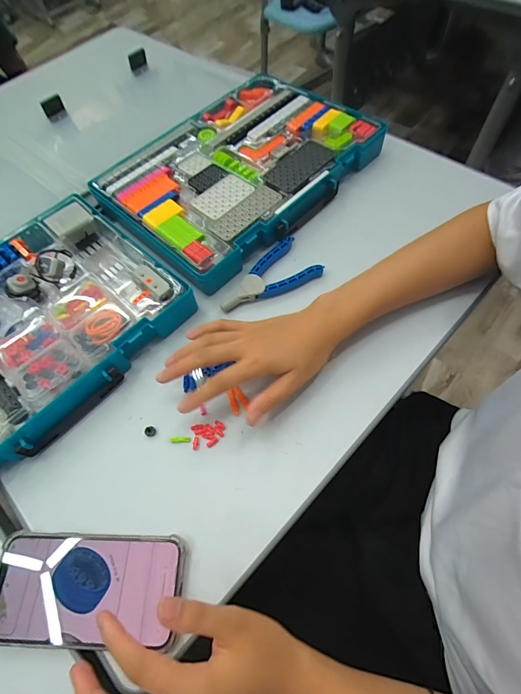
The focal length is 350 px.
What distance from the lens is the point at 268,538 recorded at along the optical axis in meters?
0.304

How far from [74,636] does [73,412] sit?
191 millimetres

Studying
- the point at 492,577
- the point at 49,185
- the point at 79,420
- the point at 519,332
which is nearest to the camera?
the point at 492,577

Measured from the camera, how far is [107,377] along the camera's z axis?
0.364 metres

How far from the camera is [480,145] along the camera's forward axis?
123.3cm

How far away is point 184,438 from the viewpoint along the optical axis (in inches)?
13.95

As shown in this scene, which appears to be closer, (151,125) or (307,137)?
(307,137)

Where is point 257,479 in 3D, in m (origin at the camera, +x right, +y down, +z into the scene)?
(-0.003, 0.125, 0.329)

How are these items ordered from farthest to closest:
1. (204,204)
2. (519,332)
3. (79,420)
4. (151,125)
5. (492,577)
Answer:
(519,332), (151,125), (204,204), (79,420), (492,577)

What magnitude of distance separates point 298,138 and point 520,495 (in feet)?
1.608

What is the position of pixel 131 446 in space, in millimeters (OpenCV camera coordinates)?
(-133, 103, 359)

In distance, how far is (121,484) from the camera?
0.342 m

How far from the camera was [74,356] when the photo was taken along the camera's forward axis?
1.232 feet

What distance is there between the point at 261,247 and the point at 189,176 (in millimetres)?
150

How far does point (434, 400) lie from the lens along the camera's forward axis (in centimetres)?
54.7

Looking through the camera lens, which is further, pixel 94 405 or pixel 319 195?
pixel 319 195

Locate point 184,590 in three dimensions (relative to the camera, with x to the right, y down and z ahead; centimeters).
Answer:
(-6.4, 20.4, 29.0)

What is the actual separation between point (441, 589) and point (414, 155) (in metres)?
0.552

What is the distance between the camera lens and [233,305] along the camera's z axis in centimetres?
41.9

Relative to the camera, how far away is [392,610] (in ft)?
1.324

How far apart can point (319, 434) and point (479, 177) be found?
439mm

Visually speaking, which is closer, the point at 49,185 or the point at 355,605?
the point at 355,605

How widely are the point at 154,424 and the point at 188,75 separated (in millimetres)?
666
